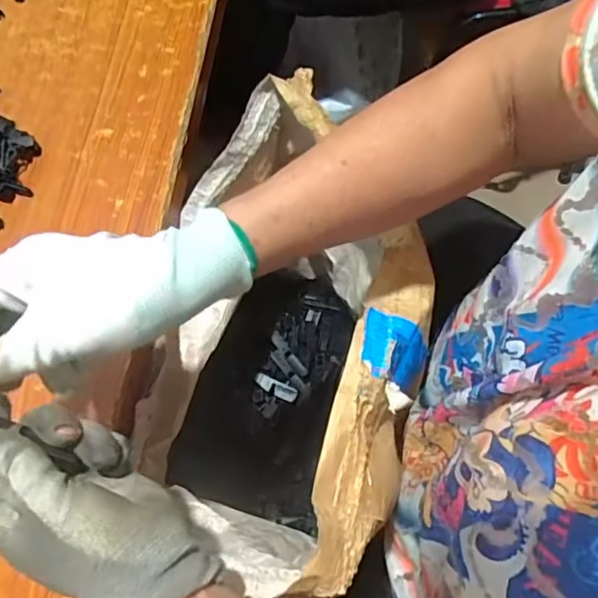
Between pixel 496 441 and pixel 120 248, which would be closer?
pixel 496 441

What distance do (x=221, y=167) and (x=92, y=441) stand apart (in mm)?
262

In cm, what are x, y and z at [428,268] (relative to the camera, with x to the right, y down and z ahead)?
(10.0, -2.4, 42.5)

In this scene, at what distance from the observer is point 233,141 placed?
473 mm

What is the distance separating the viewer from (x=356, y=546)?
324 millimetres

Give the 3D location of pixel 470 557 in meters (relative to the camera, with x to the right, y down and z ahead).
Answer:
(0.081, 0.122, 0.260)

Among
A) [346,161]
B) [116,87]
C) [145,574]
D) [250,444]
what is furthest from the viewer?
[250,444]

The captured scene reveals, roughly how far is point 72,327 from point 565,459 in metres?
0.24

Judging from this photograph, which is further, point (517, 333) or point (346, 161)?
point (346, 161)

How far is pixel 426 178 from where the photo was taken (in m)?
0.32

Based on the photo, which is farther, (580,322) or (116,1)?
(116,1)

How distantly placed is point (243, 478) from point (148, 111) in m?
0.39

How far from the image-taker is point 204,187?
1.605 feet

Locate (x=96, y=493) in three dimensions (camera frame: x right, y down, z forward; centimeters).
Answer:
(-10.6, 10.1, 29.0)

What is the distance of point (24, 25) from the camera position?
55.8 cm

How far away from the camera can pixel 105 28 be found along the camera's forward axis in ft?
1.81

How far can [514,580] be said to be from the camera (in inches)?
9.26

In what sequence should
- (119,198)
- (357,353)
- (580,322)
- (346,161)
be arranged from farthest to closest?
(119,198) > (357,353) > (346,161) > (580,322)

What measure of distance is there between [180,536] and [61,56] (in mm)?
468

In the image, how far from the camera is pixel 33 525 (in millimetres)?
274

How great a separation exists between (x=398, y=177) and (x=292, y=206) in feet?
0.21

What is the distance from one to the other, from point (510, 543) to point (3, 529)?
0.825 feet

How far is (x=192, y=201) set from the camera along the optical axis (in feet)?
1.62
